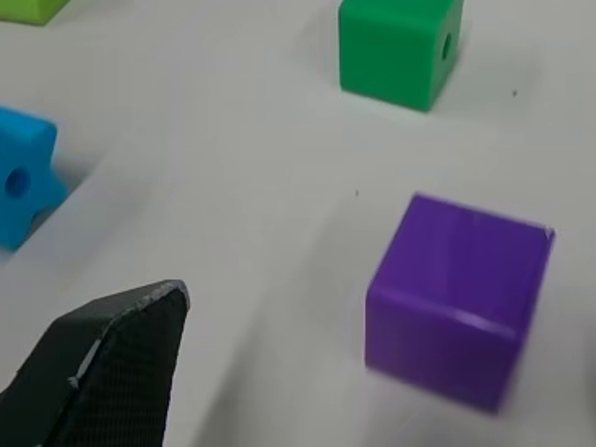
- To touch the purple cube located at (457, 285), would the camera have to travel farther than the dark green block located at (401, 13) is from it?
- No
- First claim: the dark green block located at (401, 13) is closer to the camera than the purple cube located at (457, 285). Second claim: the purple cube located at (457, 285) is closer to the camera than the dark green block located at (401, 13). Which should be accepted, the first claim or the second claim?
- The second claim
